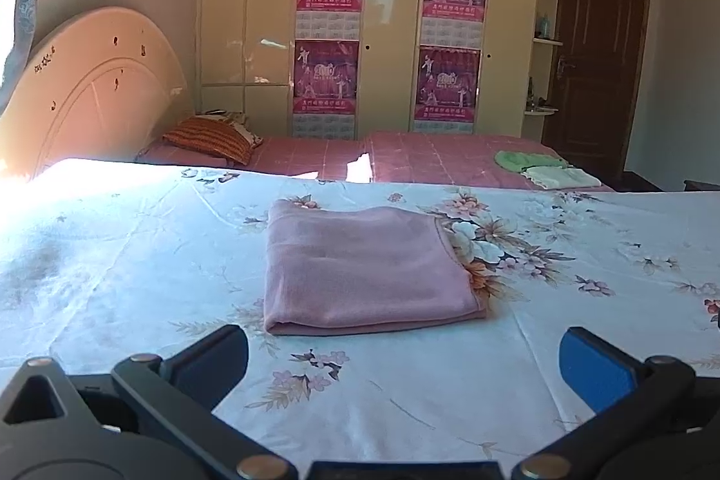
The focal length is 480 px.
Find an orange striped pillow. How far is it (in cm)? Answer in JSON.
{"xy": [212, 135], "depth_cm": 199.0}
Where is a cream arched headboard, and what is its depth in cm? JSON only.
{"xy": [101, 86], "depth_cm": 138.9}
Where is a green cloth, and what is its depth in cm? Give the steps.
Pixel: (512, 162)
Edge pixels: (495, 160), (563, 166)
Size in pixels = sqrt((563 - 495)**2 + (166 - 160)**2) = 68 px
True size ~ 30.5 cm
Depth = focal length * true size / size in pixels = 480 * 30.5 / 68 = 215.3 cm
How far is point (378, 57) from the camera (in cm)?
279.3
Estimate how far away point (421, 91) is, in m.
2.909
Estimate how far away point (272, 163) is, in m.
2.029
